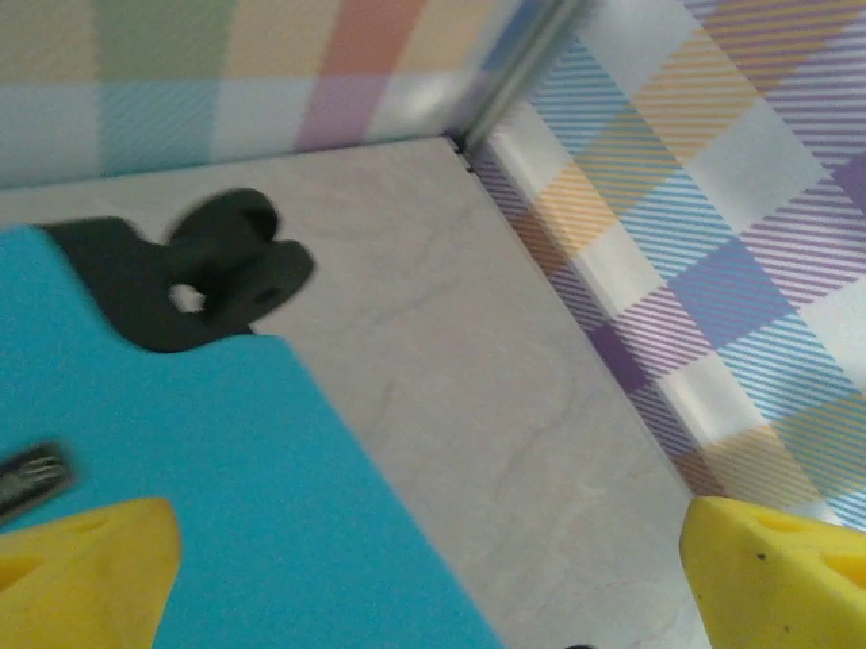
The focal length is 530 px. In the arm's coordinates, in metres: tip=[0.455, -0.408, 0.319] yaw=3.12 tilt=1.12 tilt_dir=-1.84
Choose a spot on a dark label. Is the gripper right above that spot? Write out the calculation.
Dark label: pixel (37, 473)
Where the gripper would land: (299, 590)
Gap right in the picture ~ -0.073 m
Gap up in the picture ~ 0.023 m
Picture right, in the arm's axes = (cos(yaw), sin(yaw)) = (cos(3.12), sin(3.12)) = (-1.000, 0.022)
Picture up, in the arm's axes = (-sin(yaw), cos(yaw)) = (-0.022, -1.000)
Move = gap right * picture right + gap up * picture up = -0.073 * (-1.000, 0.022) + 0.023 * (-0.022, -1.000) = (0.072, -0.025) m
New position = tip + move = (0.455, -0.408) + (0.072, -0.025) = (0.527, -0.433) m
Length of the move = sqrt(0.072**2 + (-0.025)**2) = 0.076 m
Lined up (within 0.02 m)? 0.076 >= 0.02, so no
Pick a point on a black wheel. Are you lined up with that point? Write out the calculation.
Black wheel: pixel (251, 291)
Where the gripper would land: (299, 590)
Gap right in the picture ~ -0.029 m
Gap up in the picture ~ 0.120 m
Picture right, in the arm's axes = (cos(yaw), sin(yaw)) = (cos(3.12), sin(3.12)) = (-1.000, 0.022)
Picture up, in the arm's axes = (-sin(yaw), cos(yaw)) = (-0.022, -1.000)
Move = gap right * picture right + gap up * picture up = -0.029 * (-1.000, 0.022) + 0.120 * (-0.022, -1.000) = (0.026, -0.121) m
New position = tip + move = (0.455, -0.408) + (0.026, -0.121) = (0.481, -0.529) m
Length of the move = sqrt(0.026**2 + (-0.121)**2) = 0.124 m
Lined up (within 0.02 m)? 0.124 >= 0.02, so no
